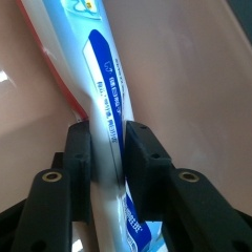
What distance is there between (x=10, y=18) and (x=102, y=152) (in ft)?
0.303

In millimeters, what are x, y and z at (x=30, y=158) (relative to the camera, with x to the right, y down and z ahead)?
(-49, 17, 111)

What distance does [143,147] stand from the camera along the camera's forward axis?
0.272ft

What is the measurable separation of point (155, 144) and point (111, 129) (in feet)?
0.061

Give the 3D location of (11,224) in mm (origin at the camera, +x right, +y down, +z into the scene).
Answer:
(-32, 27, 59)

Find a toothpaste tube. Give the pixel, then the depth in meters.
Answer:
[106, 89], 0.092 meters

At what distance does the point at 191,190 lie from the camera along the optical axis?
0.067 m

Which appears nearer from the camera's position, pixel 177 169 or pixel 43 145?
pixel 177 169

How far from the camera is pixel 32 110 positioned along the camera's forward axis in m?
0.115

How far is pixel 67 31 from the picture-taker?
0.269 ft

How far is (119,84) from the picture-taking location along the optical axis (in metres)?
0.096

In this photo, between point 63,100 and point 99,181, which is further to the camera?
point 63,100

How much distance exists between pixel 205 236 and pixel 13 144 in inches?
3.66

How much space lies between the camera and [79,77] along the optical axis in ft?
0.284

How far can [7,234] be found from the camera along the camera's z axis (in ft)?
0.186

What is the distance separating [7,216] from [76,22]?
7.0cm

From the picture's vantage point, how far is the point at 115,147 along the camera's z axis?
0.094m

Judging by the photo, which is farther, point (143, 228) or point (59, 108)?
point (59, 108)
